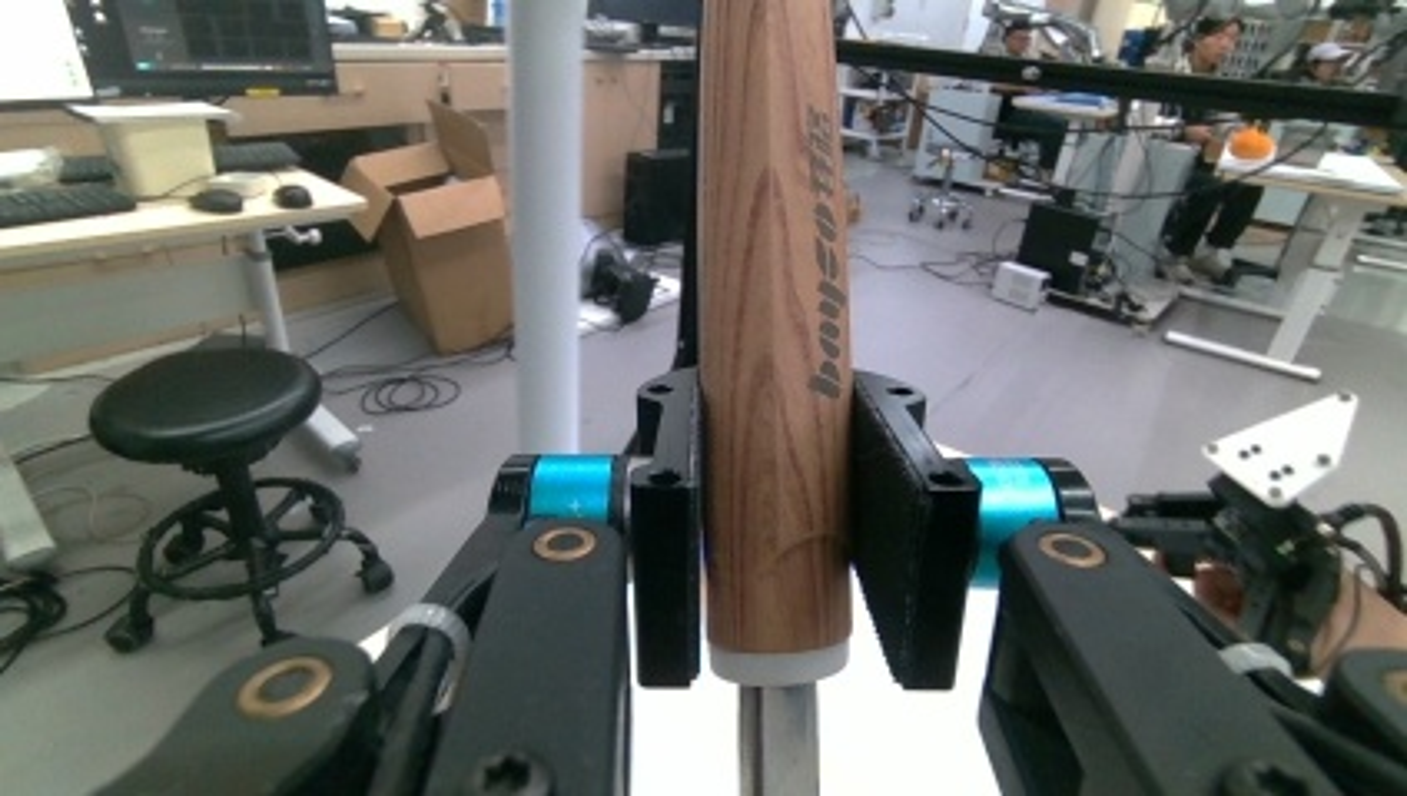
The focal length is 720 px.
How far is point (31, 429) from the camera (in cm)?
176.0
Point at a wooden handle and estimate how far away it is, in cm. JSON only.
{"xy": [774, 273], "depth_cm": 9.5}
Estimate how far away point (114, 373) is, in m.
2.02
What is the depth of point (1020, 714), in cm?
7.2
